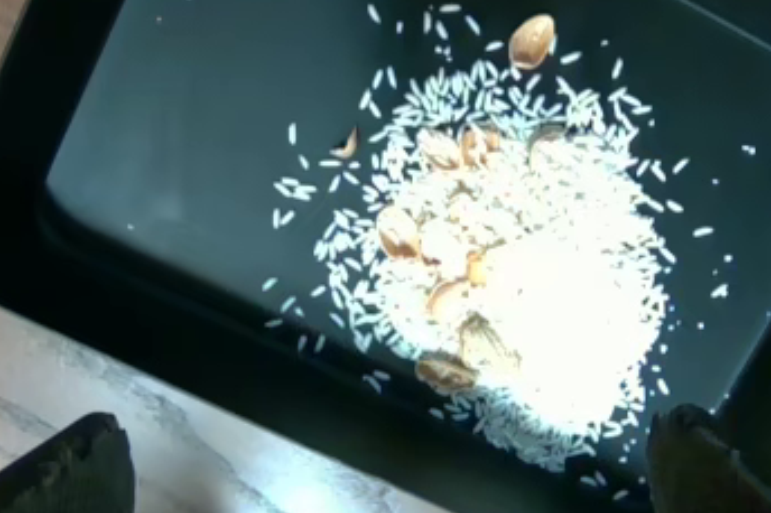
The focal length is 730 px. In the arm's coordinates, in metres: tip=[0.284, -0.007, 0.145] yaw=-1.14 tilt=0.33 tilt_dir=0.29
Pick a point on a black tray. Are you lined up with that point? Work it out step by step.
Black tray: pixel (113, 236)
Going straight down, the gripper lands at: (359, 232)
Gap right in the image ≈ -0.085 m
Gap up in the image ≈ -0.003 m
Image right, in the arm's axes = (cos(yaw), sin(yaw)) = (cos(-1.14), sin(-1.14)) = (0.418, -0.909)
Image up, in the arm's axes = (-sin(yaw), cos(yaw)) = (0.909, 0.418)
Move = gap right * image right + gap up * image up = -0.085 * (0.418, -0.909) + (-0.003) * (0.909, 0.418) = (-0.038, 0.076) m
Target = tip + move = (0.284, -0.007) + (-0.038, 0.076) = (0.246, 0.069) m
Length of the move = sqrt((-0.038)^2 + 0.076^2) = 0.085 m
Lined up (within 0.02 m)? 0.085 >= 0.02, so no
